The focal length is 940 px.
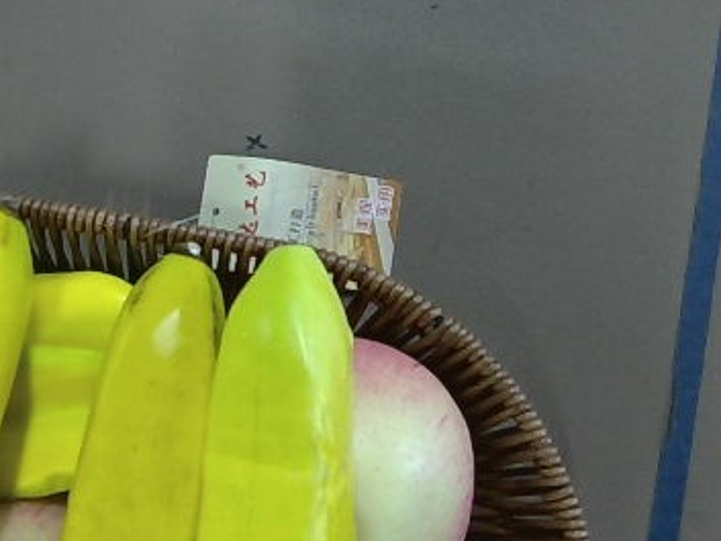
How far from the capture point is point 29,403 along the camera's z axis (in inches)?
10.84

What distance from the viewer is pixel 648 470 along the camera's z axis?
347mm

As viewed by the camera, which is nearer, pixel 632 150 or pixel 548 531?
pixel 548 531

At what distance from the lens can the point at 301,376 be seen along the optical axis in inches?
8.98

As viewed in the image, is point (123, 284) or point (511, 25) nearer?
point (123, 284)

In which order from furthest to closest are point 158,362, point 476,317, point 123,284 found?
point 476,317, point 123,284, point 158,362

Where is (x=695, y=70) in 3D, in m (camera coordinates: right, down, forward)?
(0.123, -0.074, 0.359)

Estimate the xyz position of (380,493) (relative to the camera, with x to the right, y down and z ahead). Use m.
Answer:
(0.005, 0.059, 0.259)

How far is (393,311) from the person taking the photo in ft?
1.008

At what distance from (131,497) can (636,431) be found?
189 mm

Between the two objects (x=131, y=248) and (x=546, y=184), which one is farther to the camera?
(x=546, y=184)

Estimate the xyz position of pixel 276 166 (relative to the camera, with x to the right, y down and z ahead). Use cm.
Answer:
(-3.0, -3.8, 34.1)

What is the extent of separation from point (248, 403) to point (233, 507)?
0.024 m

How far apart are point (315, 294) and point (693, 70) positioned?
0.196 m

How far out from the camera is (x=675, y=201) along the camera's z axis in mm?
355

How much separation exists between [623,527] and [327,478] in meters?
0.158

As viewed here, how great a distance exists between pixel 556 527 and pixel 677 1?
198mm

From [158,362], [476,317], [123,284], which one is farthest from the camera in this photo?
[476,317]

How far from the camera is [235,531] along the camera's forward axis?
0.225 meters

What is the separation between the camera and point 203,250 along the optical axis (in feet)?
1.003

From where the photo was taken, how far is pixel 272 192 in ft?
1.116

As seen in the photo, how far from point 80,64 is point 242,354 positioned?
178 millimetres

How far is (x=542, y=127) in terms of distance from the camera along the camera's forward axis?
1.170 feet
